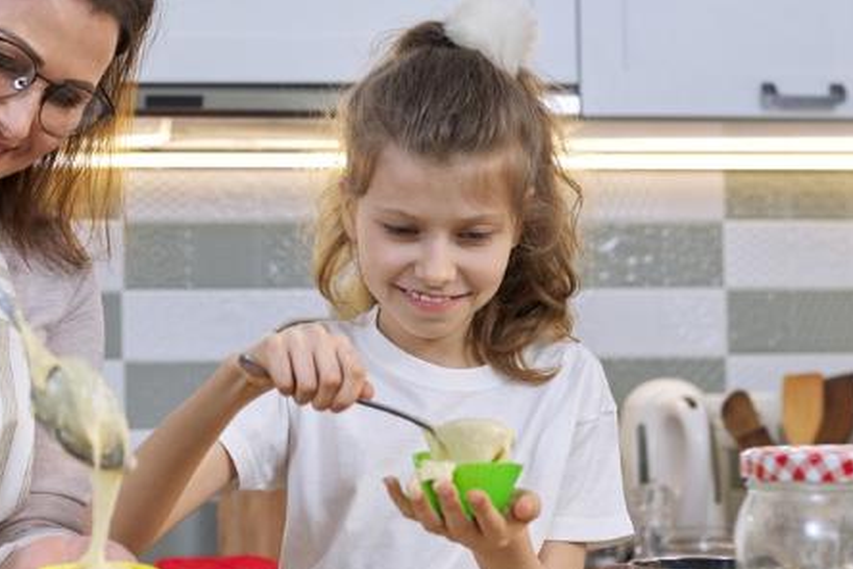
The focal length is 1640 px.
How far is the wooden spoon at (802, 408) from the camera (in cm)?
255.5
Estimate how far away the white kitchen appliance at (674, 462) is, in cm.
251.4
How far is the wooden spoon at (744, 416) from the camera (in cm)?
258.6
